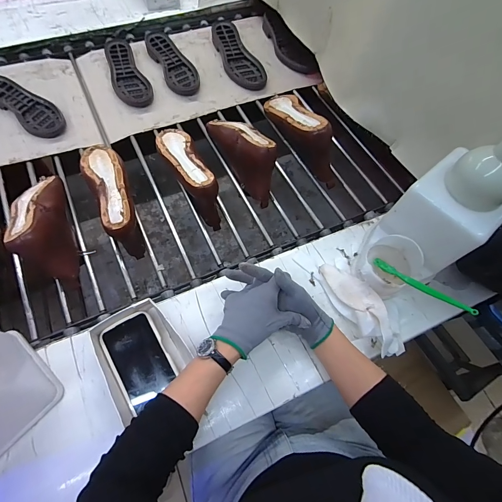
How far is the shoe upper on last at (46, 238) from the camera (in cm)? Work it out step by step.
Opposite edges: (46, 177), (72, 287)
Physical size across the view ≈ 21.2 cm
Size in pixels = √((72 − 46)² + (287 − 177)²) = 113 px
Focal length ≈ 300 px
Distance from the camera = focal length × physical size ÷ size in pixels = 300 × 21.2 ÷ 113 = 56.3 cm
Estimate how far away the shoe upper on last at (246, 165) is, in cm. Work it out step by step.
Opposite edges: (210, 121), (266, 207)
Physical size across the view ≈ 23.1 cm
Size in pixels = √((266 − 210)² + (207 − 121)²) = 103 px
Distance from the camera = focal length × physical size ÷ size in pixels = 300 × 23.1 ÷ 103 = 67.3 cm
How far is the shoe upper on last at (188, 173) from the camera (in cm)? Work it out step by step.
Opposite edges: (158, 133), (220, 228)
Physical size across the view ≈ 25.3 cm
Size in pixels = √((220 − 158)² + (228 − 133)²) = 113 px
Distance from the camera = focal length × physical size ÷ size in pixels = 300 × 25.3 ÷ 113 = 67.2 cm
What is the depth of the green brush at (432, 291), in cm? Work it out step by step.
Opposite edges: (373, 260), (476, 315)
Physical size across the view ≈ 18.7 cm
Size in pixels = √((476 − 373)² + (315 − 260)²) = 117 px
Distance from the camera = focal length × physical size ÷ size in pixels = 300 × 18.7 ÷ 117 = 47.9 cm
